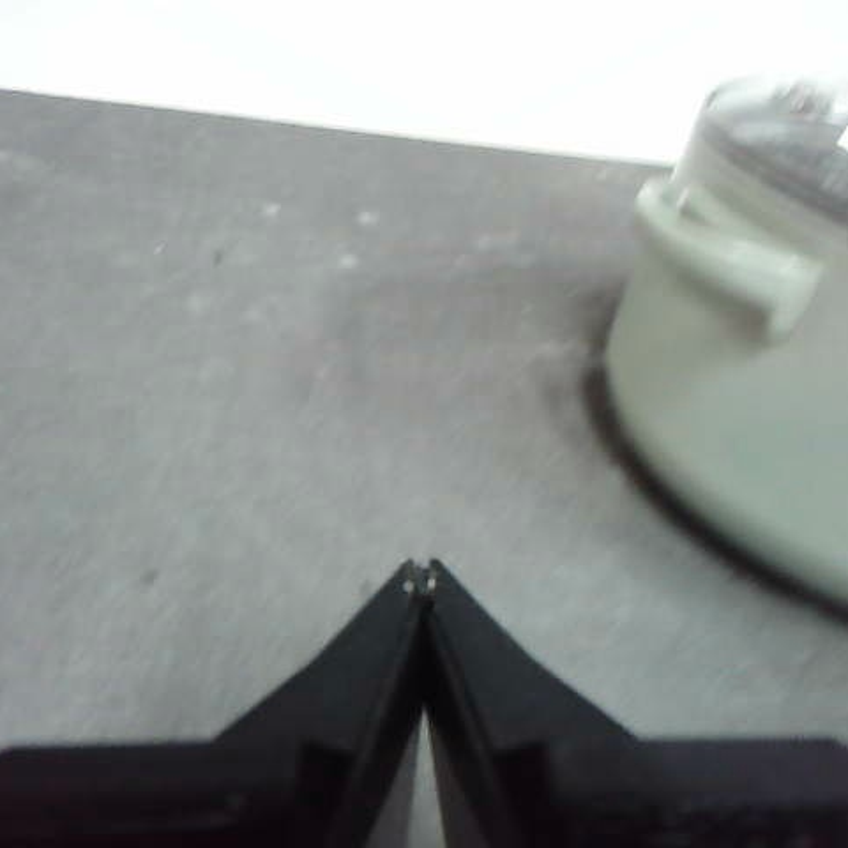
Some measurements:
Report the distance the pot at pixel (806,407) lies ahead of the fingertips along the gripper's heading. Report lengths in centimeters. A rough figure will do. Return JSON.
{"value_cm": 13}
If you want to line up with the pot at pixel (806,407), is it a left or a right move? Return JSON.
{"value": "right"}
